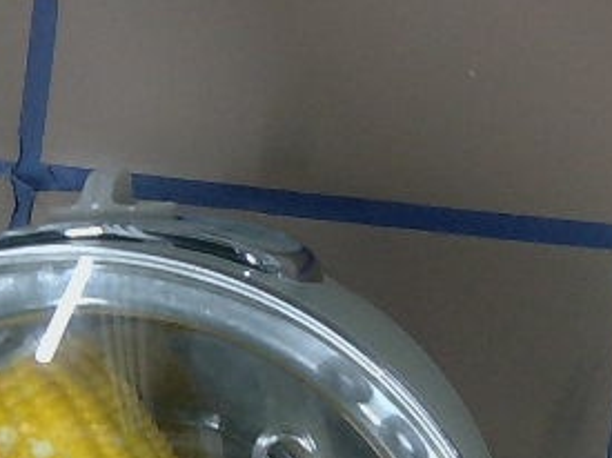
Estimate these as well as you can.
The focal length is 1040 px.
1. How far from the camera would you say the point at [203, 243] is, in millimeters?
Its depth is about 286 mm.
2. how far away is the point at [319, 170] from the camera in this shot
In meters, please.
I'd estimate 0.400 m.
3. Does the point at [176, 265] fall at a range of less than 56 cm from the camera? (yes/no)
yes
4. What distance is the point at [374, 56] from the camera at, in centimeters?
It's roughly 40.1 cm from the lens.
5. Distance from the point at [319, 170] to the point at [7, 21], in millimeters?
About 133 mm.
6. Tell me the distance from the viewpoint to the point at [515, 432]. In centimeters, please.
Looks like 38.7 cm.
